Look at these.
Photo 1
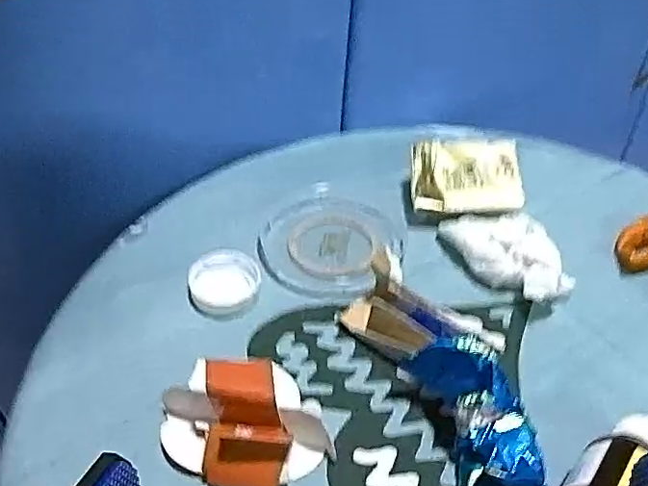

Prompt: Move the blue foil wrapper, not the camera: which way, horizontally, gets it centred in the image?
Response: left

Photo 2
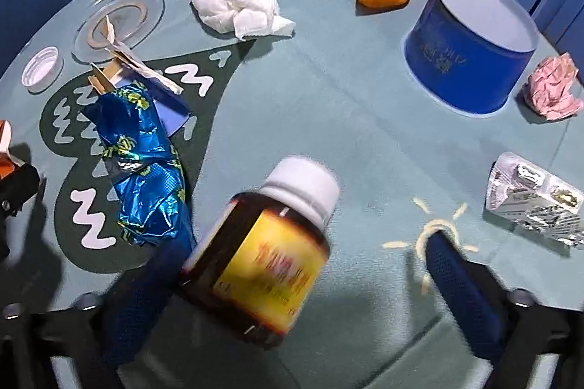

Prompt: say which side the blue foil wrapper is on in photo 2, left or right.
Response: left

